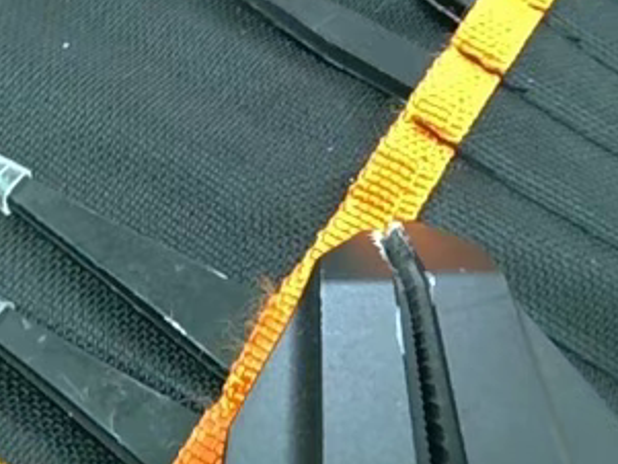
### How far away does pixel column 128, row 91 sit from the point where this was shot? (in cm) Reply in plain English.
That's 12.3 cm.

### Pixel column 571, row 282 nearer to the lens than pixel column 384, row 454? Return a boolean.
False

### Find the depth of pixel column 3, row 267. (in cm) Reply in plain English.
I'd estimate 10.6 cm.

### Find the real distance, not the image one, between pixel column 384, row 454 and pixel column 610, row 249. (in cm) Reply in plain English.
About 7.0 cm apart.

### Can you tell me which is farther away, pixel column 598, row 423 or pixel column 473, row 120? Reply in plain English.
The farther one is pixel column 473, row 120.

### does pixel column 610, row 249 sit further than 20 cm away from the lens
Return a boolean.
False

